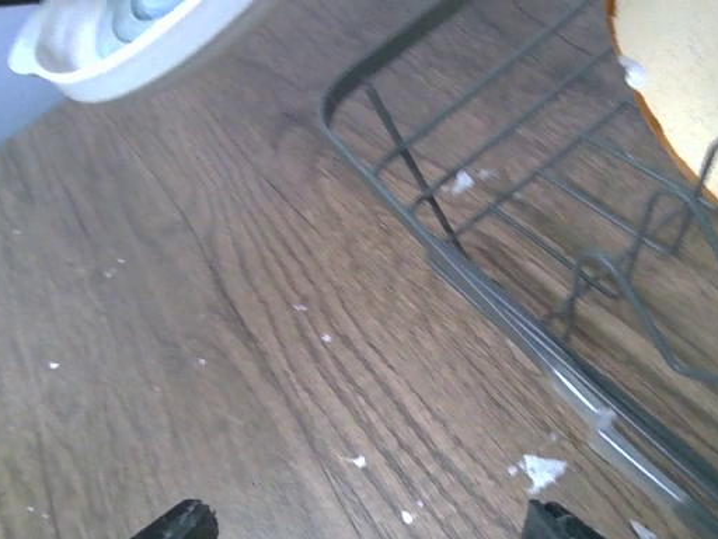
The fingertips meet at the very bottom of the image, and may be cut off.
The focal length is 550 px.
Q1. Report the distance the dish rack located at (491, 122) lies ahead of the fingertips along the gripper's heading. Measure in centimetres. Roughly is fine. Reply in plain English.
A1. The approach depth from the fingertips to the dish rack located at (491, 122) is about 27 cm.

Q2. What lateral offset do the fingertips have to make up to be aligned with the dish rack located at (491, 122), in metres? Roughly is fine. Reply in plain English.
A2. The side offset from the fingertips to the dish rack located at (491, 122) works out to 0.07 m right.

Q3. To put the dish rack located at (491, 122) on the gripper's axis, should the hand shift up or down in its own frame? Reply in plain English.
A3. In the gripper's frame, pointing straight at the dish rack located at (491, 122) requires the gripper to move up.

